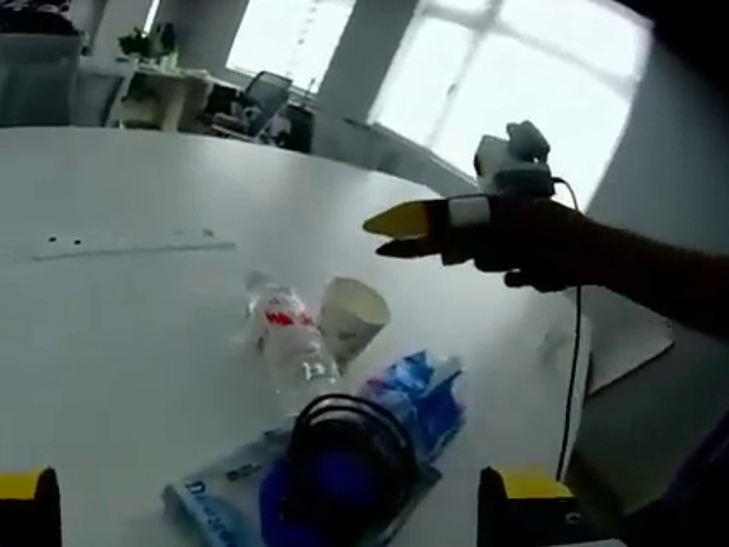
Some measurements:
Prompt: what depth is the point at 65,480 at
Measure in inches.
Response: 6.1

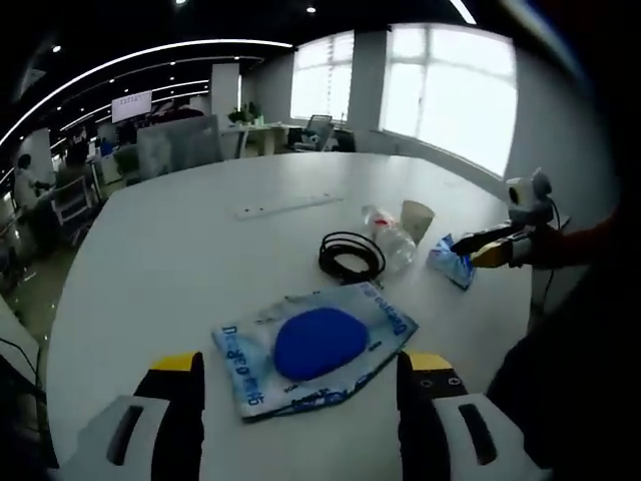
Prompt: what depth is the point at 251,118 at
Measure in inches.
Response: 113.4

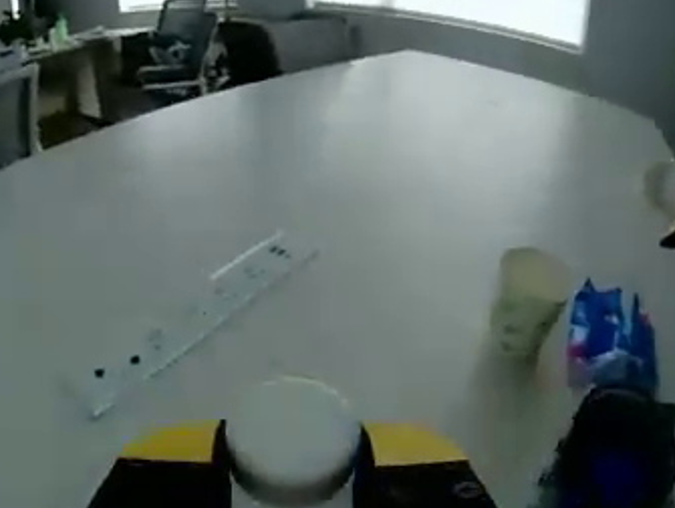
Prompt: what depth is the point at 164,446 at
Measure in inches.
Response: 3.5

